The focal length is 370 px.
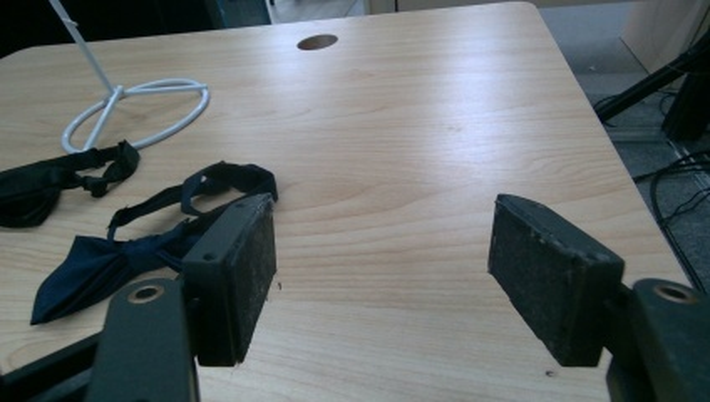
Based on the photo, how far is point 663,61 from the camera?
1347 millimetres

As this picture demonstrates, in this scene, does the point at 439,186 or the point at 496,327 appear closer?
the point at 496,327

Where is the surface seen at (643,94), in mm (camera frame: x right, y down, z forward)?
(883, -323, 1101)

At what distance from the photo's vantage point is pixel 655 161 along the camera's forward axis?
1.056 m

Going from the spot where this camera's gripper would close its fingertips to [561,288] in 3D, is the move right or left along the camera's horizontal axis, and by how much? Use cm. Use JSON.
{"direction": "right", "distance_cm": 3.2}

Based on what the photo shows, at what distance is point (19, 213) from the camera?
245 mm

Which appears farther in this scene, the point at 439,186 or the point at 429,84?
the point at 429,84

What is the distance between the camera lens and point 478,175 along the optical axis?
224 millimetres

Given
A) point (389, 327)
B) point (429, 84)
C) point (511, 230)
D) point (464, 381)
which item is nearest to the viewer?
point (511, 230)

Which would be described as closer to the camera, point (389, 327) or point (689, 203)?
point (389, 327)

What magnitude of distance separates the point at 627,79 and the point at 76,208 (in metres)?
1.761

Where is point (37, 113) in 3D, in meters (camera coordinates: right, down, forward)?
(-0.347, -0.096, 0.396)

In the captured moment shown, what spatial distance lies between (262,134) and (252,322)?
234 millimetres

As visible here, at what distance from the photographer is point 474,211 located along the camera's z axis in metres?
0.202

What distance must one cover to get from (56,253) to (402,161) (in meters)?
0.226

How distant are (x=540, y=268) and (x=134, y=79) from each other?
1.593 feet

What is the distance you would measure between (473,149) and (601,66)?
1.670 m

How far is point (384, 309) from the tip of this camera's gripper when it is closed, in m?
0.070

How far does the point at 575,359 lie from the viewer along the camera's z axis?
0.236 ft

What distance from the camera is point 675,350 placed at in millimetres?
52

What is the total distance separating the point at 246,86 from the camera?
0.365 meters

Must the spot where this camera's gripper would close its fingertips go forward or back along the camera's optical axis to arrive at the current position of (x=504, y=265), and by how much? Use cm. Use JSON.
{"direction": "back", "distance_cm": 1.9}

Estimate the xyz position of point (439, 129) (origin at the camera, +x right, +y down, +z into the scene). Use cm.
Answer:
(6.2, -5.1, 26.4)

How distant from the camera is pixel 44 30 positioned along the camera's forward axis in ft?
3.916

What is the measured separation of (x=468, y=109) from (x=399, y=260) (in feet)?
0.492

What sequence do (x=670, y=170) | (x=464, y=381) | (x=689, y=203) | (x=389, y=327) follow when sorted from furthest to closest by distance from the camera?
(x=670, y=170) → (x=689, y=203) → (x=389, y=327) → (x=464, y=381)

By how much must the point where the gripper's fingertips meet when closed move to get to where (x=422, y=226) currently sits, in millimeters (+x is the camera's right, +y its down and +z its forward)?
(29, 8, 87)
